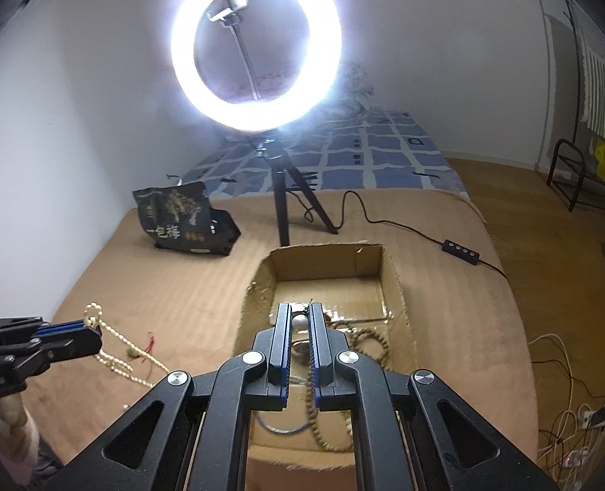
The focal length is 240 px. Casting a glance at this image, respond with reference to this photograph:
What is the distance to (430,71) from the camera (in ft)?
3.37

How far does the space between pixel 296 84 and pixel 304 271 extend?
0.25 m

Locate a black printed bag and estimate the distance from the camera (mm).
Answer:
(182, 226), 436 mm

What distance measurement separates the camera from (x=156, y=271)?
1.452 ft

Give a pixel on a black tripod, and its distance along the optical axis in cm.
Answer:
(283, 206), 37.3 cm

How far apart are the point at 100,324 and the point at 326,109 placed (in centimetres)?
109.2

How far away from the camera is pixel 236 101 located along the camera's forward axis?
29.3 cm

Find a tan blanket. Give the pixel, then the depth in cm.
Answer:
(178, 285), 40.3 cm

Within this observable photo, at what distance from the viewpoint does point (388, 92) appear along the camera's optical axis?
119.2cm

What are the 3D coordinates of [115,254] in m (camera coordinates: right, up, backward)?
(-0.507, -0.023, -0.520)

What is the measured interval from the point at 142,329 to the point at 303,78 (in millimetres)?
447

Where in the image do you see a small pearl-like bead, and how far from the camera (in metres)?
(300, 321), 0.120 metres

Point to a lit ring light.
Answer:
(257,55)

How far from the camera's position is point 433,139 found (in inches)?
51.76

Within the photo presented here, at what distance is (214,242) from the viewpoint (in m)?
0.42

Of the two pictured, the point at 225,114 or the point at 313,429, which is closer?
the point at 313,429

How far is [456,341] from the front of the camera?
24.6 centimetres

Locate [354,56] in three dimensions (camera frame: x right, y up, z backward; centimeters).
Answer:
(30.3, 109.9, -108.7)

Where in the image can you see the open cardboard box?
[395,286]

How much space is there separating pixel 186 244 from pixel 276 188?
0.751 ft

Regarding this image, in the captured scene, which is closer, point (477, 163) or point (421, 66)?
point (421, 66)

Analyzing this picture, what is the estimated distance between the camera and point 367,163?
0.69m

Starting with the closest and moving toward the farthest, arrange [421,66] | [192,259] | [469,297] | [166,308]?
[469,297] → [166,308] → [192,259] → [421,66]
